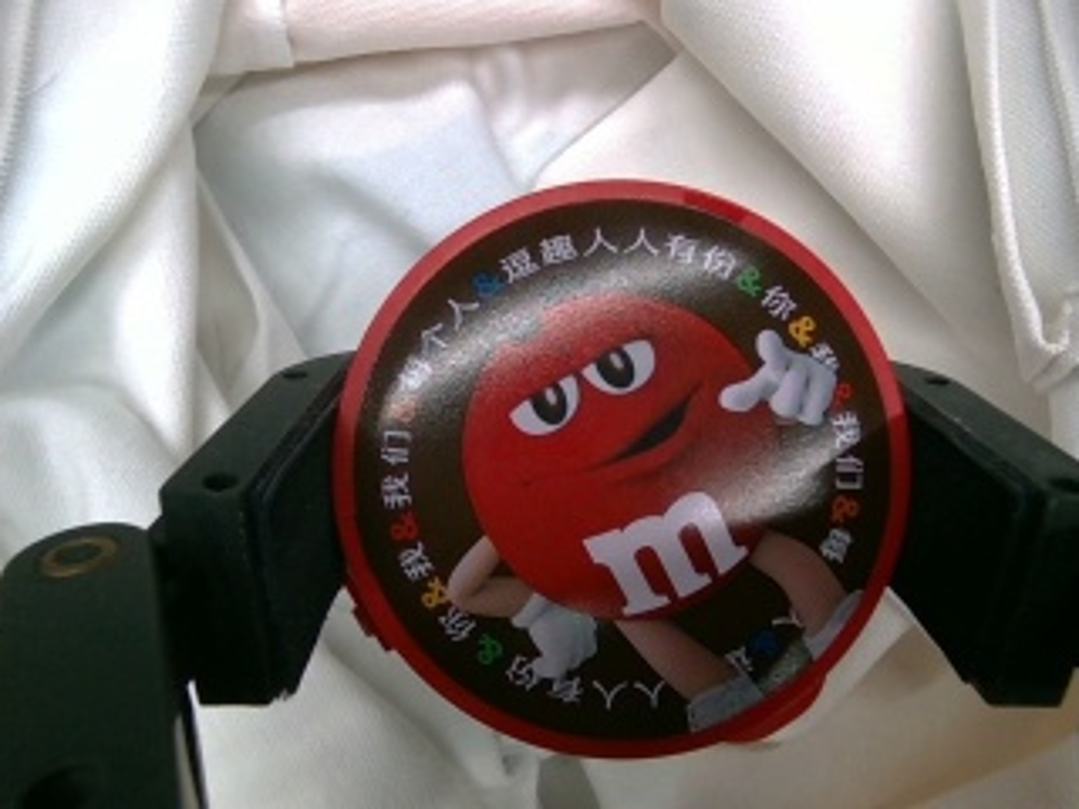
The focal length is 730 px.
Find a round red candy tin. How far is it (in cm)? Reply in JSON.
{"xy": [622, 429], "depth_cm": 7.4}
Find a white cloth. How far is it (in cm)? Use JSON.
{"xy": [160, 176], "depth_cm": 15.0}
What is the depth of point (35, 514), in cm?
13.5
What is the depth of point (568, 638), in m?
0.074
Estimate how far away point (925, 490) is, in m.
0.082
